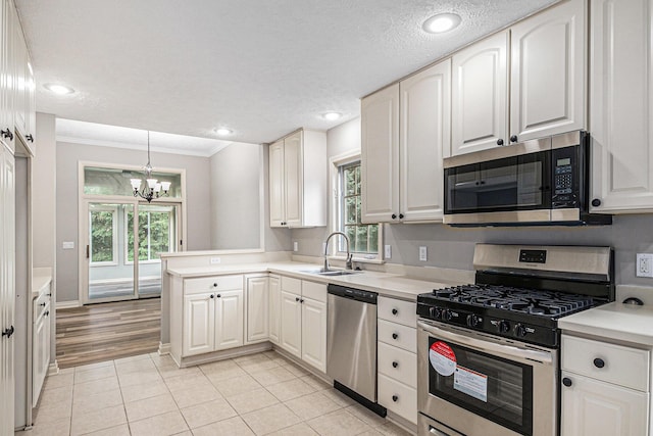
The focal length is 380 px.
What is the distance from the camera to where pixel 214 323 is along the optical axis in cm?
374

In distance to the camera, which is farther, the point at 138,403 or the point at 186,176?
the point at 186,176

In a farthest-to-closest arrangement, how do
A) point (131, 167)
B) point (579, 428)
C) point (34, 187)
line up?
point (131, 167) > point (34, 187) > point (579, 428)

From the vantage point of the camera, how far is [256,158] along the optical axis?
19.2 feet

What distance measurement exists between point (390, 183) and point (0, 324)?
2375mm

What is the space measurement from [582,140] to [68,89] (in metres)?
3.54

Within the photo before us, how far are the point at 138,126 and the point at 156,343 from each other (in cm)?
246

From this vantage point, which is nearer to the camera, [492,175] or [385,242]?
[492,175]

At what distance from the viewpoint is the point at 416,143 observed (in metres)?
2.67

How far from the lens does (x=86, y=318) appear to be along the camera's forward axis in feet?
18.1

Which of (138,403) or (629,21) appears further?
(138,403)

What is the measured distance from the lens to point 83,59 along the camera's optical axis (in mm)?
2520

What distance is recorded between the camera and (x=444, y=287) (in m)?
2.59

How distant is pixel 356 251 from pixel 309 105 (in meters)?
1.53

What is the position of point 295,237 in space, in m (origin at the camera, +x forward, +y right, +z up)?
(4.94, -0.41, -0.25)

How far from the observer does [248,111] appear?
3.60 metres

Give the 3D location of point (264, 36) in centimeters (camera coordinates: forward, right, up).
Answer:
(222, -36, 107)

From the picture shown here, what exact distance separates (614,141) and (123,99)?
3477mm

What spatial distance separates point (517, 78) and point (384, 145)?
3.54 feet

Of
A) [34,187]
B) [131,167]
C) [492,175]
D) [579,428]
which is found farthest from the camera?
[131,167]

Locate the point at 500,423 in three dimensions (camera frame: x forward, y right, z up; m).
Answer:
(1.79, 0.82, -0.97)

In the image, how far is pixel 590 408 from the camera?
59.2 inches

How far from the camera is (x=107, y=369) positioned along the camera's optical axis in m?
3.60
